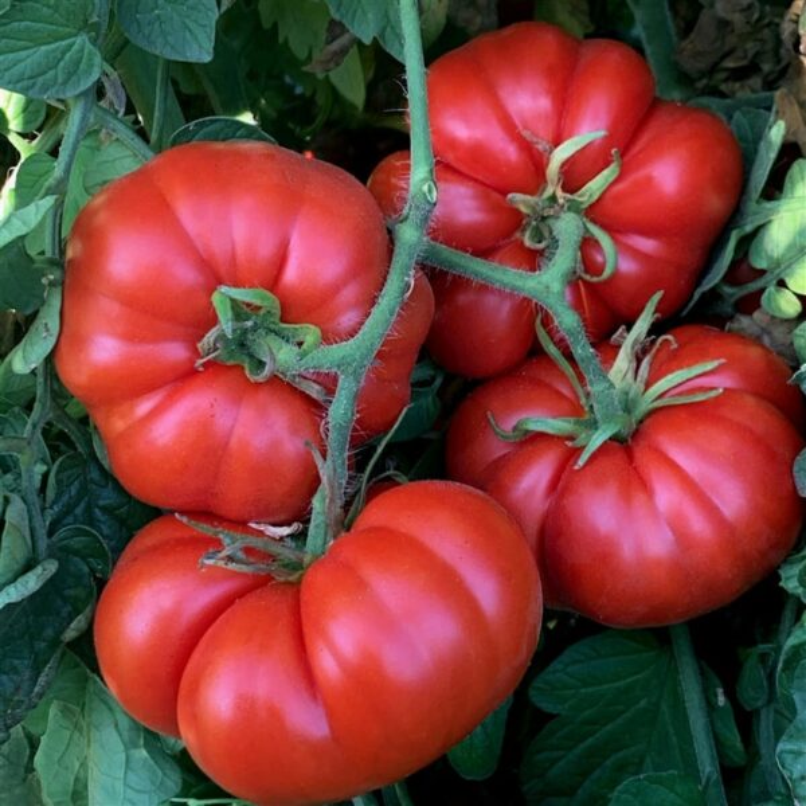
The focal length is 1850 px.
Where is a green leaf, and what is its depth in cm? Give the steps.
Position in the image: (744, 211)
Endpoints: (684, 312), (782, 121)
Apparent size = sqrt((782 - 684)**2 + (312 - 121)**2) = 215 px
Actual size ~ 5.7 cm
Depth = focal length * actual size / apparent size = 1850 * 5.7 / 215 = 49.0 cm
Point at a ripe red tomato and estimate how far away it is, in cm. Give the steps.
Position in the image: (325, 646)
Endpoints: (108, 683), (539, 606)
Apparent size = sqrt((539 - 108)**2 + (683 - 606)**2) = 438 px
Actual size ~ 9.4 cm
Depth = focal length * actual size / apparent size = 1850 * 9.4 / 438 = 39.7 cm
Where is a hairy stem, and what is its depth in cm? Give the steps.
Position in the image: (547, 298)
Endpoints: (413, 169), (619, 414)
Apparent size = sqrt((619 - 413)**2 + (414 - 169)**2) = 320 px
Actual size ~ 7.5 cm
Depth = focal length * actual size / apparent size = 1850 * 7.5 / 320 = 43.4 cm
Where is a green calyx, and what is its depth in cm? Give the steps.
Position in the image: (625, 391)
Endpoints: (504, 439), (722, 362)
Apparent size = sqrt((722 - 504)**2 + (439 - 362)**2) = 231 px
Actual size ~ 5.7 cm
Depth = focal length * actual size / apparent size = 1850 * 5.7 / 231 = 45.6 cm
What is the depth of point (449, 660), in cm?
39.0
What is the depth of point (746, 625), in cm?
51.8
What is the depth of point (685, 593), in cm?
44.7
